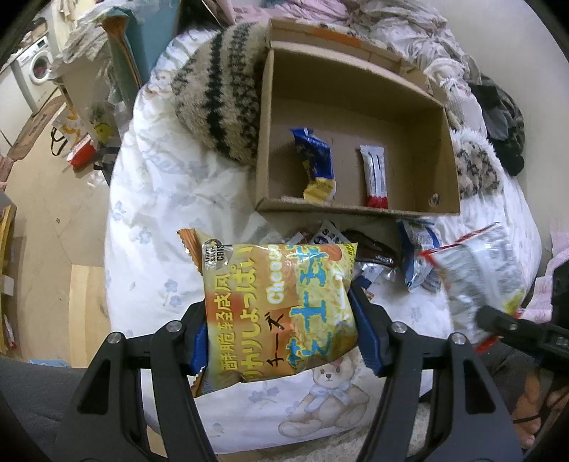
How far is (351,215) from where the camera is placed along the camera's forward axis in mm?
297

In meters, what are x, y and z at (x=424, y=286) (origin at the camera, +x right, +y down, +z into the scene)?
(0.208, 0.088, 0.273)

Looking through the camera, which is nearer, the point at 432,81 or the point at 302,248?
the point at 302,248

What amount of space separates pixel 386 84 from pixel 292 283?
29.7 cm

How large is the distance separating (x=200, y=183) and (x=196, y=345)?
24.2cm

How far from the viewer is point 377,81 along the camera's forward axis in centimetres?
23.0

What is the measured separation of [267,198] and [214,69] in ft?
0.81

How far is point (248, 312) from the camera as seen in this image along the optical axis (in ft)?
0.26

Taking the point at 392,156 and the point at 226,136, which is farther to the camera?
the point at 392,156

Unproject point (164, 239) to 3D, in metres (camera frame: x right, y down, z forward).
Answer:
(-0.143, 0.014, 0.231)

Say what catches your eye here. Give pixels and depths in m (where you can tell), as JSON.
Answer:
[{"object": "silver-and-red packet", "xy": [477, 270]}, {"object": "blue-and-yellow packet", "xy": [317, 167], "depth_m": 0.253}, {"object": "white floral bedding", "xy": [160, 220], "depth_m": 0.235}, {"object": "open cardboard box", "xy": [356, 107], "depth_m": 0.305}, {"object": "yellow cheese snack bag", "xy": [277, 313], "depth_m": 0.082}, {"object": "white-and-red stick packet", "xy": [374, 176], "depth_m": 0.306}]

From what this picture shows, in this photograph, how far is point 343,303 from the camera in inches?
3.50

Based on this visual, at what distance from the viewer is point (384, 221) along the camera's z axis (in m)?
0.31

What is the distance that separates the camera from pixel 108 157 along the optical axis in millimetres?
462

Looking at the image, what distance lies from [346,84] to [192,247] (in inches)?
11.34

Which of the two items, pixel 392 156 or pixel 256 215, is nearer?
pixel 256 215

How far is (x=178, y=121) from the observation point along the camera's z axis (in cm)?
30.2

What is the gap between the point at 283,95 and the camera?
0.29 m
